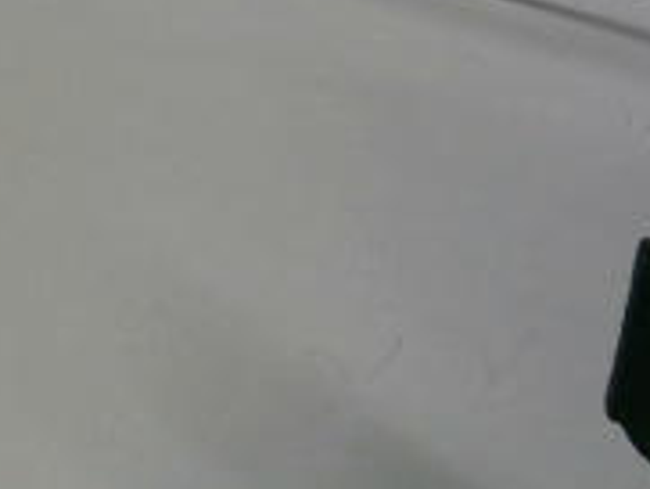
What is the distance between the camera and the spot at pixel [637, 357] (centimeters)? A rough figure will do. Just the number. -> 9
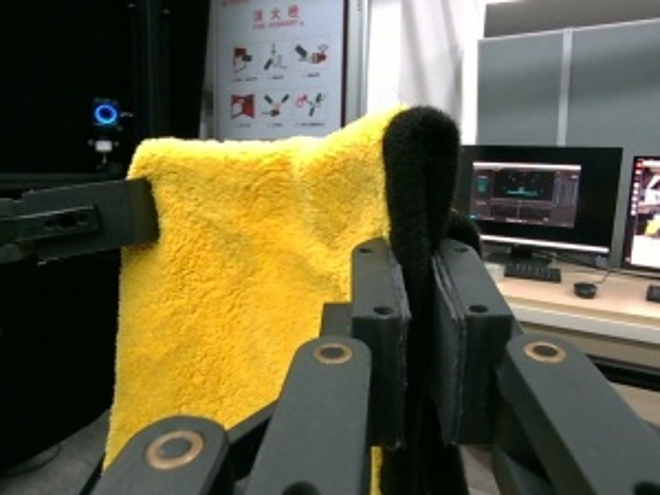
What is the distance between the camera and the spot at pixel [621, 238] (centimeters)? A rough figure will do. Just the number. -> 149
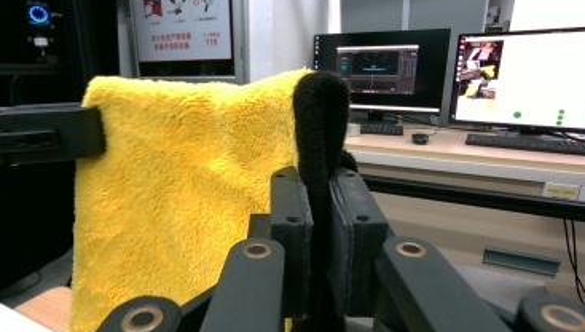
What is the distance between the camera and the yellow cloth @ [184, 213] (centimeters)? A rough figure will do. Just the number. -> 17
